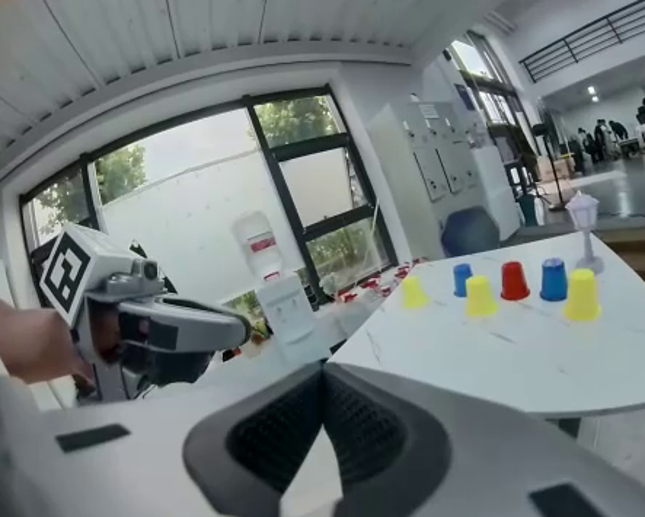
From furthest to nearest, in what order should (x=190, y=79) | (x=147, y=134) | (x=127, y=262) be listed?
(x=147, y=134)
(x=190, y=79)
(x=127, y=262)

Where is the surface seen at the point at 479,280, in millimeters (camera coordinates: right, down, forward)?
(355, 51, 434)

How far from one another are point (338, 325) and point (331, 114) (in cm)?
222.1

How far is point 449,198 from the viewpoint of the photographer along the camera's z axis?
68.21 inches

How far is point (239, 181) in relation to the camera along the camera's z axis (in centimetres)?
191.3

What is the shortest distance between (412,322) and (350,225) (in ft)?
5.885

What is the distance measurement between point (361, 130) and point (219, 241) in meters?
1.749

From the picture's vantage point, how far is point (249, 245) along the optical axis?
4.551 ft

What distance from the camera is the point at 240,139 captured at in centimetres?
190.1

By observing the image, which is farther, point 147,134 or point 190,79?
point 147,134

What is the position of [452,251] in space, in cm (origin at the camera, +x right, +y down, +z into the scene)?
(103.2, -5.5, 160.4)

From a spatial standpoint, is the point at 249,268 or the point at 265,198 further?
the point at 265,198

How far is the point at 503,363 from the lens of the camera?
286 millimetres

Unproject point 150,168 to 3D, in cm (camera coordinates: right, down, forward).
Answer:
(-160.0, -83.4, 164.7)

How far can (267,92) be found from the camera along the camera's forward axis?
1.927 meters

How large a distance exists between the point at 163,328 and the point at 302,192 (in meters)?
2.073

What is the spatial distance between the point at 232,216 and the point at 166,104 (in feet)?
3.931

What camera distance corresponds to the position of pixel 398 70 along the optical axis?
215.4cm

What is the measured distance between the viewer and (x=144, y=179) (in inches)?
64.31

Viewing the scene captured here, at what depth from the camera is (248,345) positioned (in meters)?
1.576

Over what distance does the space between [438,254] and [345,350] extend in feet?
5.152

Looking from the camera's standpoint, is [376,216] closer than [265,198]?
No

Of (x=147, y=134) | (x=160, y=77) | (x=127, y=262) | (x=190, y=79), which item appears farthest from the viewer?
(x=147, y=134)
